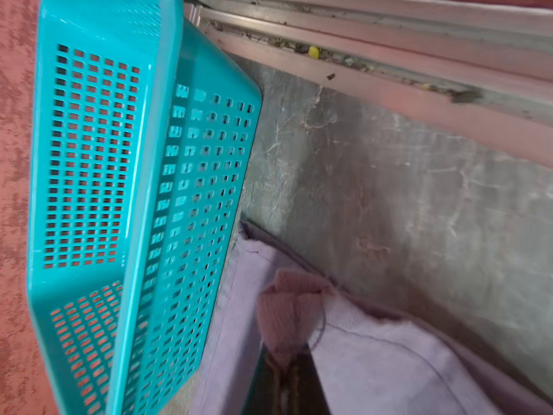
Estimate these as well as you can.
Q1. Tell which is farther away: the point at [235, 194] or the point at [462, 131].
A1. the point at [235, 194]

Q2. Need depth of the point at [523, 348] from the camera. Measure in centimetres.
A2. about 13.3 cm

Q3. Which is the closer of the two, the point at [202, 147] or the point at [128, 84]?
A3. the point at [202, 147]

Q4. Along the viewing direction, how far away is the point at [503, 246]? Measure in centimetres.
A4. about 13.4 cm

